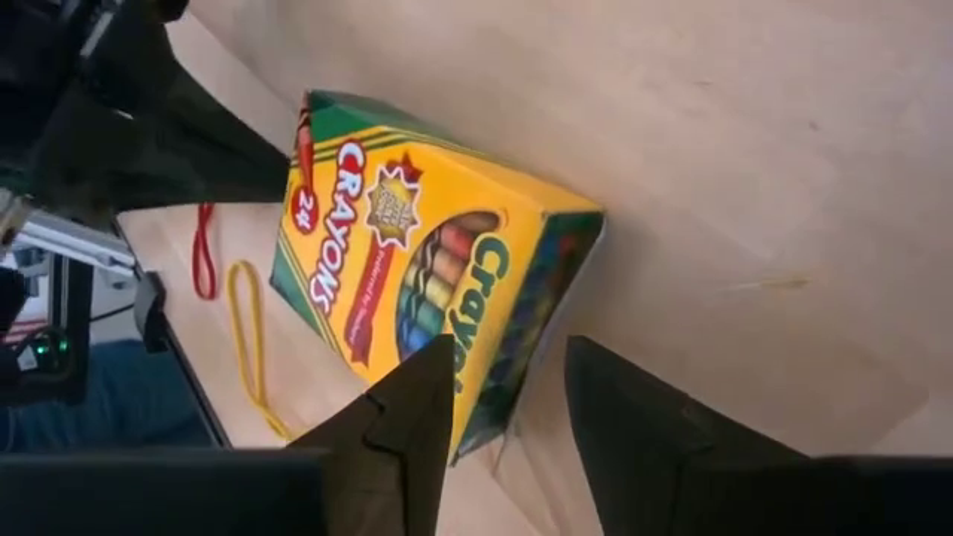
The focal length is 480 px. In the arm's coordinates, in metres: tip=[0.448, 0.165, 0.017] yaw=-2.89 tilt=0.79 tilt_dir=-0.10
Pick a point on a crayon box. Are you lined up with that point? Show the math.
Crayon box: at (435, 244)
Spot straight below the gripper: (520, 353)
Gap right in the picture: about -0.021 m
Gap up in the picture: about 0.024 m
Picture right, in the arm's axes = (cos(yaw), sin(yaw)) = (cos(-2.89), sin(-2.89)) = (-0.969, -0.249)
Picture up, in the arm's axes = (-sin(yaw), cos(yaw)) = (0.249, -0.969)
Move = gap right * picture right + gap up * picture up = -0.021 * (-0.969, -0.249) + 0.024 * (0.249, -0.969) = (0.026, -0.018) m
New position = tip + move = (0.448, 0.165) + (0.026, -0.018) = (0.474, 0.147) m
Distance to move = sqrt(0.026^2 + (-0.018)^2) = 0.032 m
Lined up (within 0.02 m)? 0.032 >= 0.02, so no
